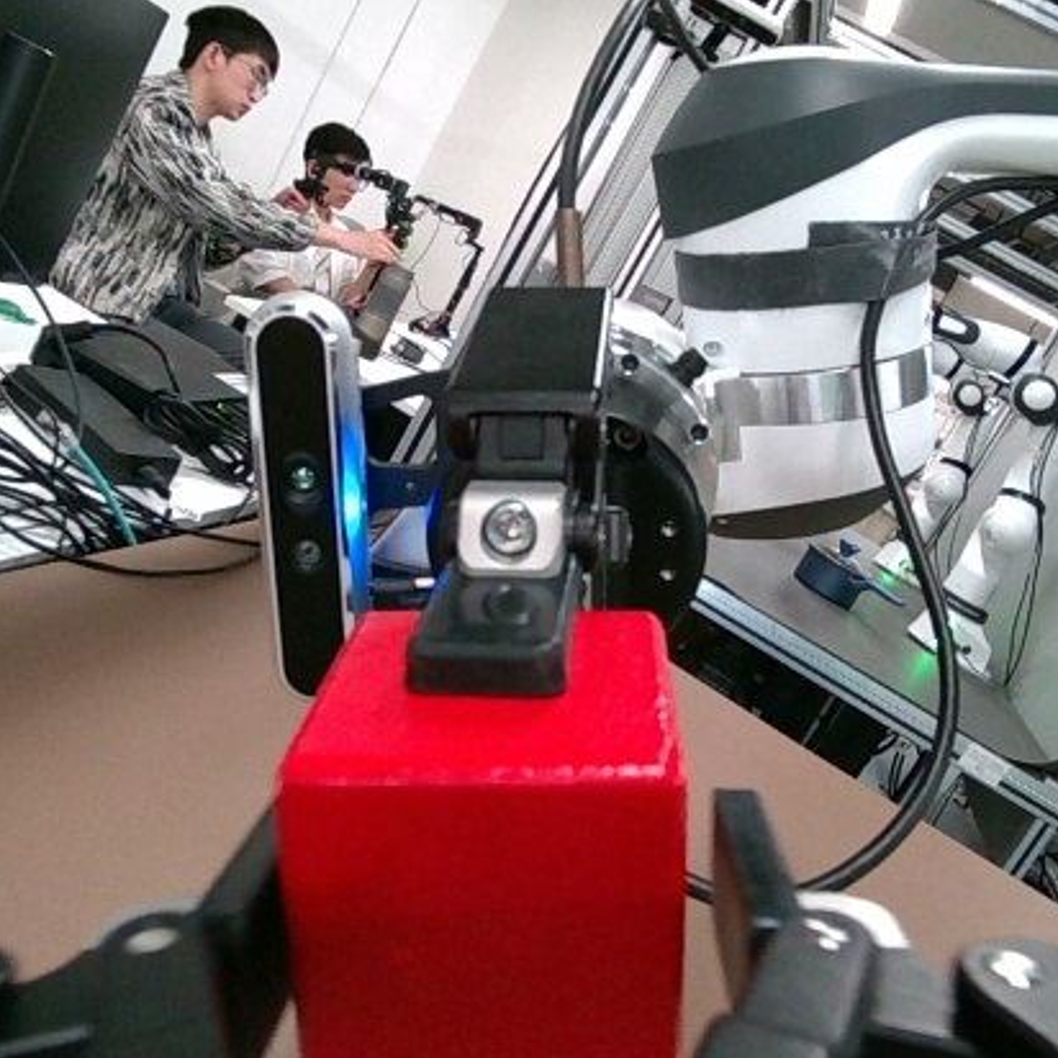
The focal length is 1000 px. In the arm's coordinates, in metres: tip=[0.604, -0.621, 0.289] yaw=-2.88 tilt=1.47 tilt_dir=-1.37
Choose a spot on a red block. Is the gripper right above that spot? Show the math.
Red block: at (484, 851)
Going straight down, the gripper lands: below the picture
Error right in the picture ~ -0.014 m
Error up in the picture ~ -0.050 m (as if seen from straight overhead; perspective puts the point's pixel above the landing spot)
Picture right, in the arm's axes = (cos(yaw), sin(yaw)) = (cos(-2.88), sin(-2.88)) = (-0.966, -0.259)
Picture up, in the arm's axes = (-sin(yaw), cos(yaw)) = (0.259, -0.966)
Move = error right * picture right + error up * picture up = -0.014 * (-0.966, -0.259) + (-0.050) * (0.259, -0.966) = (0.001, 0.052) m
New position = tip + move = (0.604, -0.621) + (0.001, 0.052) = (0.605, -0.569) m
Distance to move = sqrt(0.001**2 + 0.052**2) = 0.052 m
Lined up (within 0.02 m)? 0.052 >= 0.02, so no
